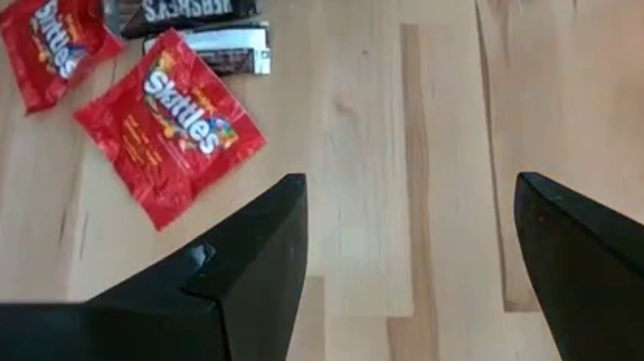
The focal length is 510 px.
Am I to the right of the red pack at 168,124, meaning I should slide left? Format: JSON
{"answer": true}
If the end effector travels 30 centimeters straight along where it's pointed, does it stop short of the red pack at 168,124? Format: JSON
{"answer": false}
